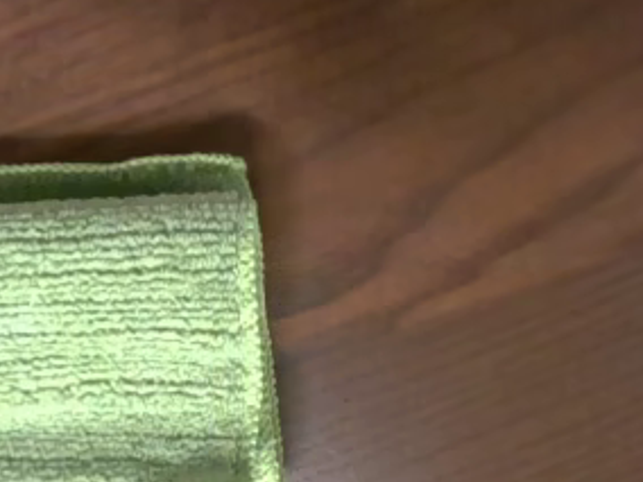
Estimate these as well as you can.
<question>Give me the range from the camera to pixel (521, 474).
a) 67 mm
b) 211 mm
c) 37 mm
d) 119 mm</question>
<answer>b</answer>
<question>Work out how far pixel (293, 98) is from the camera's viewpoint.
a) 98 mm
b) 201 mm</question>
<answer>b</answer>
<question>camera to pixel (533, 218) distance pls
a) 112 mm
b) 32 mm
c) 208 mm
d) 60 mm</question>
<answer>c</answer>
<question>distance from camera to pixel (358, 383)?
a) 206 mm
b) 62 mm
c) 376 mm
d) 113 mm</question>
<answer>a</answer>
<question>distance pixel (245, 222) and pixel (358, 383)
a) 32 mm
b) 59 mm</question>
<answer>b</answer>
